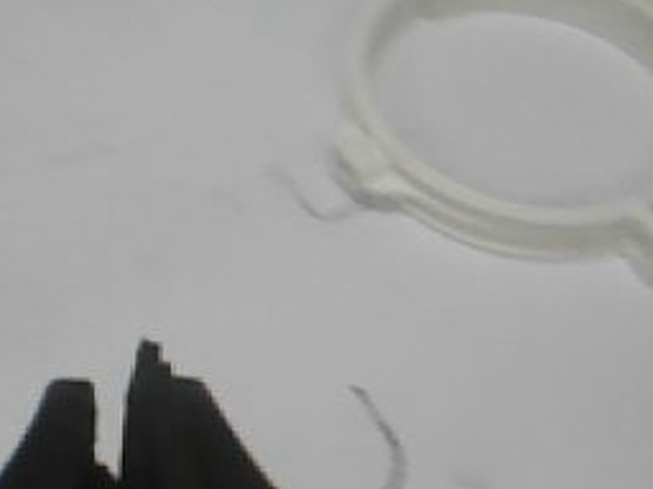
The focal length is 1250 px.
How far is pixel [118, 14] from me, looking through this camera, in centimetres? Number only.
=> 46.9
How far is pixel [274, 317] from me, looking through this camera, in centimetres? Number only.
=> 39.8
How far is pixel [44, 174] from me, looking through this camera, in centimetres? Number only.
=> 42.1
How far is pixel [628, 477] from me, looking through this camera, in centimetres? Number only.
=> 37.8
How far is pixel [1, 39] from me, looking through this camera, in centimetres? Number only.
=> 45.6
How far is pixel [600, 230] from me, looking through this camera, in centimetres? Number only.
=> 41.4
